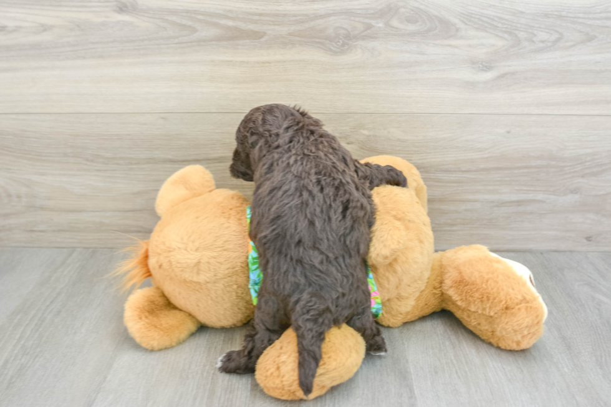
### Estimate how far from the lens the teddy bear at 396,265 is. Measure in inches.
27.7 in

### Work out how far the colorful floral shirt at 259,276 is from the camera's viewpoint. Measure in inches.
28.0 in

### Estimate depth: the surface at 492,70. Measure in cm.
83.1 cm

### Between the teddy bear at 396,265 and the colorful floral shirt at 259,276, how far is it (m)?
0.164 m

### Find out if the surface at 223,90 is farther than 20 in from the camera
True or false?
True

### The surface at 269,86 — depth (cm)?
84.5 cm

